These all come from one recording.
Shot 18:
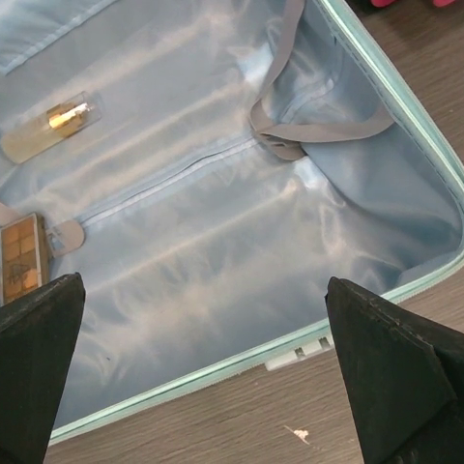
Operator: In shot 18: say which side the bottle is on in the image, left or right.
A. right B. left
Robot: B.
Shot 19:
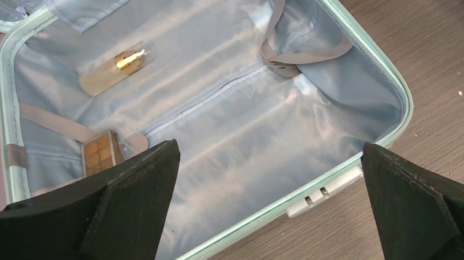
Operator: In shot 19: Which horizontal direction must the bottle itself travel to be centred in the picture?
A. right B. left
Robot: A.
